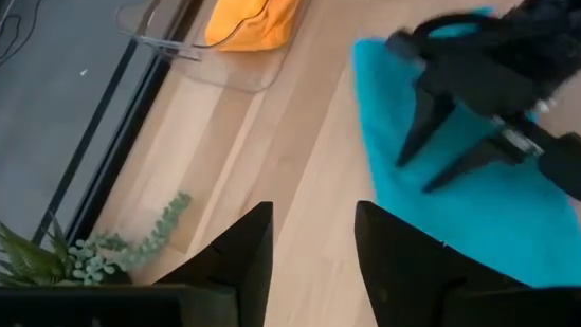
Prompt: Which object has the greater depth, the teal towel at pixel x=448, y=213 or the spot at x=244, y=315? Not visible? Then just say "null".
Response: teal towel at pixel x=448, y=213

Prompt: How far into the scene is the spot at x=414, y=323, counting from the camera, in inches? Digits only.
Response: 3

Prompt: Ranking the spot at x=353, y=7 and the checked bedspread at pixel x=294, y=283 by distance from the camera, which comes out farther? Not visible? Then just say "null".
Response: null

